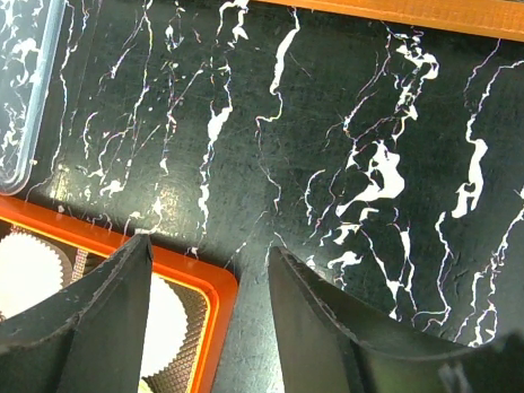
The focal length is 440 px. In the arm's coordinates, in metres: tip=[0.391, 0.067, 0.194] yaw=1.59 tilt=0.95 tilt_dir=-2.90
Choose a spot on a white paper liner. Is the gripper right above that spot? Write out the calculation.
White paper liner: at (31, 270)
Where the gripper would land: (282, 233)
Gap right in the image ≈ -0.193 m
Gap up in the image ≈ -0.029 m
Image right, in the arm's axes = (cos(yaw), sin(yaw)) = (cos(1.59), sin(1.59)) = (-0.019, 1.000)
Image up, in the arm's axes = (-sin(yaw), cos(yaw)) = (-1.000, -0.019)
Move = gap right × image right + gap up × image up = -0.193 × (-0.019, 1.000) + (-0.029) × (-1.000, -0.019) = (0.033, -0.192) m
Target = tip + move = (0.391, 0.067) + (0.033, -0.192) = (0.424, -0.125) m
Length of the move = √(0.033² + (-0.192)²) = 0.195 m
Lined up (within 0.02 m)? 0.195 ≥ 0.02, so no
